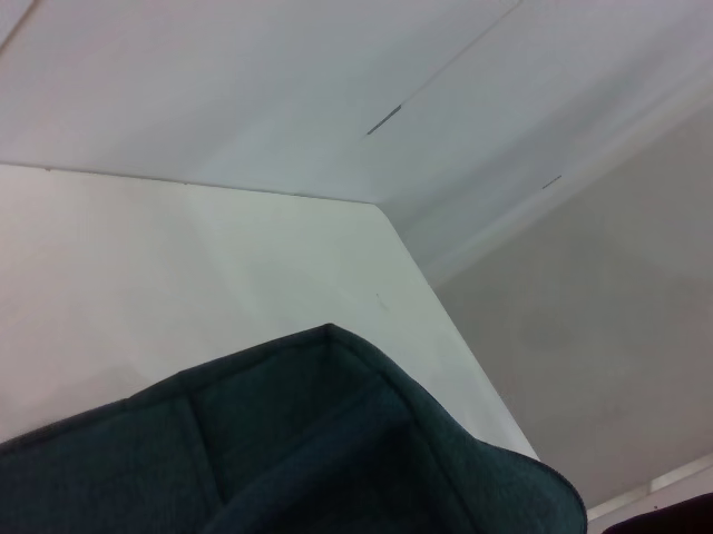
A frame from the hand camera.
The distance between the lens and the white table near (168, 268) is 0.50 m.
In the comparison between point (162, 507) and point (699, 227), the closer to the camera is point (162, 507).
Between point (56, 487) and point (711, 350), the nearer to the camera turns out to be point (56, 487).
